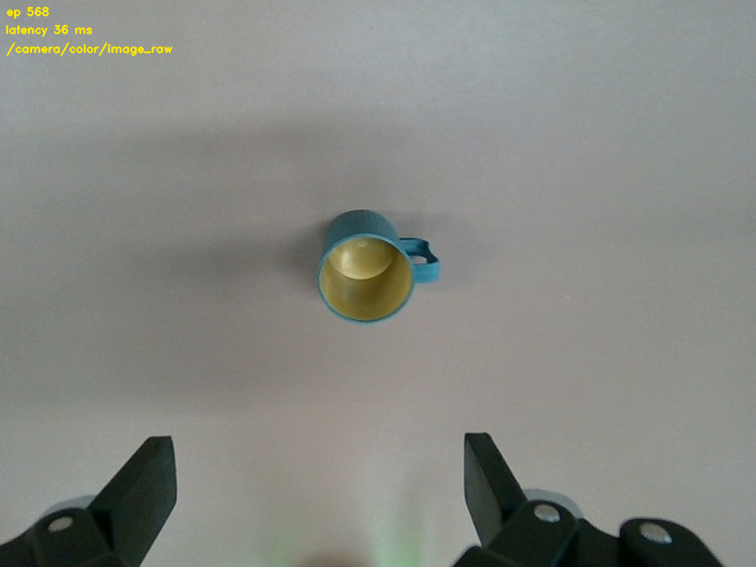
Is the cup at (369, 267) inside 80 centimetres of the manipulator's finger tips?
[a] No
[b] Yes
[b] Yes
